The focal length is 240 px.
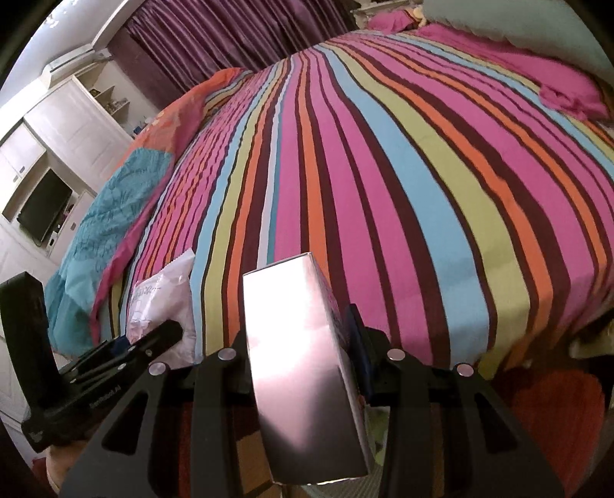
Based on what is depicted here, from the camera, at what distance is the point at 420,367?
0.214 feet

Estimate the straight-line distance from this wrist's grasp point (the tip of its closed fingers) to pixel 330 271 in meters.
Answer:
0.07

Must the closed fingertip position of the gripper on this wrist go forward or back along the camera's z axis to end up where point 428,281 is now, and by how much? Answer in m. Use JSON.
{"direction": "forward", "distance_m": 0.022}

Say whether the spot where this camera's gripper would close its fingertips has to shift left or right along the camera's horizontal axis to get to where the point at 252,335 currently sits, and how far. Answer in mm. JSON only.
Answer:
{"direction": "left", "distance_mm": 21}

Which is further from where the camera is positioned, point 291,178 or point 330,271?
point 291,178

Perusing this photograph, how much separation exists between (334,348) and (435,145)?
0.23m

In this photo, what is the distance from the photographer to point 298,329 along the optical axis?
0.07 m

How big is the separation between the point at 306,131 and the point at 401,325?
30.8cm

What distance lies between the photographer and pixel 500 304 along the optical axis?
11.9 centimetres

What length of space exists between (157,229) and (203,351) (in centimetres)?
34.5

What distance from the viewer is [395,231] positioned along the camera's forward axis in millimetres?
179

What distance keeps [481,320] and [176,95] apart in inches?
134.37

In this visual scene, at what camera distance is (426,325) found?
5.55 inches

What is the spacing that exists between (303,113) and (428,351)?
16.44 inches

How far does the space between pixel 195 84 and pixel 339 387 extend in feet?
10.69

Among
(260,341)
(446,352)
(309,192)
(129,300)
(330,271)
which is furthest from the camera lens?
(129,300)

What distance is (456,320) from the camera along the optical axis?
0.434ft

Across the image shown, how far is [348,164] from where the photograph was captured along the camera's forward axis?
247 mm

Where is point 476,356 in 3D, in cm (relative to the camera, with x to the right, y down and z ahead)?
(11.3, 7.3, 12.0)

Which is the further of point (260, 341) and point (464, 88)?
point (464, 88)

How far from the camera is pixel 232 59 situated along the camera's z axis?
1926 millimetres

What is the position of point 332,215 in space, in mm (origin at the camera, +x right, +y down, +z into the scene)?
(20, -32, 218)

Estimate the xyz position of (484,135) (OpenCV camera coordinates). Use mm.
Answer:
(186, -125, 180)

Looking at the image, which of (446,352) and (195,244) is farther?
(195,244)

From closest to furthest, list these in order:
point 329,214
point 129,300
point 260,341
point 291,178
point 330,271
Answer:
point 260,341 → point 330,271 → point 329,214 → point 291,178 → point 129,300

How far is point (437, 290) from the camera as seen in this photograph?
14.6cm

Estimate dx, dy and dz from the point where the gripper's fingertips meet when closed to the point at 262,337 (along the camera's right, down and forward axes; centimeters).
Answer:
(-1.8, -0.7, -5.5)
